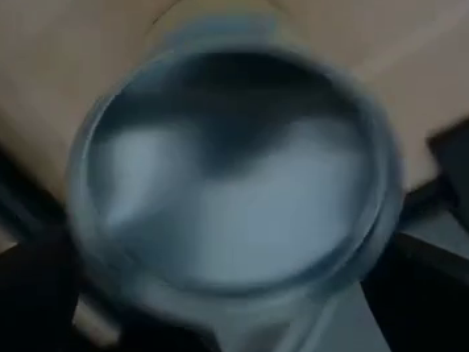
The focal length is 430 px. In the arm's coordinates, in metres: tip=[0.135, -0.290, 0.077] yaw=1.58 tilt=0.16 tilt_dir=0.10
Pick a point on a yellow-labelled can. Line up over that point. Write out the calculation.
Yellow-labelled can: at (232, 177)
Spot straight below the gripper: (226, 242)
Gap right in the picture ≈ -0.001 m
Gap up in the picture ≈ 0.027 m
Picture right, in the arm's axes = (cos(yaw), sin(yaw)) = (cos(1.58), sin(1.58)) = (-0.009, 1.000)
Picture up, in the arm's axes = (-sin(yaw), cos(yaw)) = (-1.000, -0.009)
Move = gap right × picture right + gap up × picture up = -0.001 × (-0.009, 1.000) + 0.027 × (-1.000, -0.009) = (-0.027, -0.001) m
New position = tip + move = (0.135, -0.290) + (-0.027, -0.001) = (0.108, -0.291) m
Length of the move = √((-0.027)² + (-0.001)²) = 0.027 m
Already lined up (within 0.02 m)? 0.027 ≥ 0.02, so no
